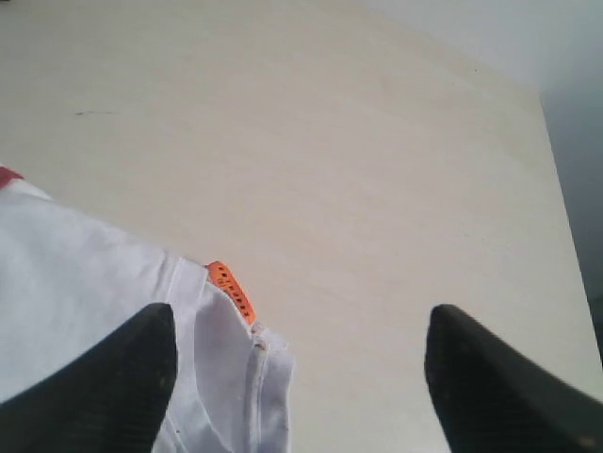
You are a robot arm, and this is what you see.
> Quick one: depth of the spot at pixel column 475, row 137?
Roughly 20.2 inches
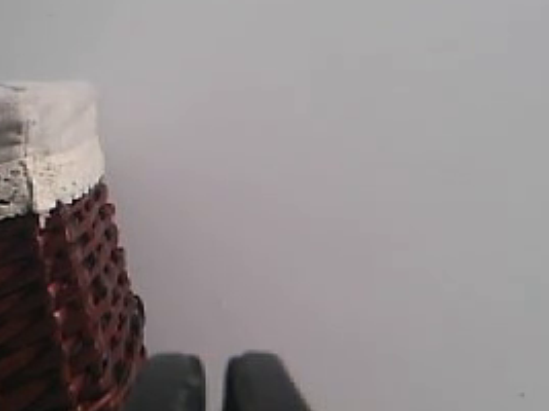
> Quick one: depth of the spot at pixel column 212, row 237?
Roughly 26.6 inches
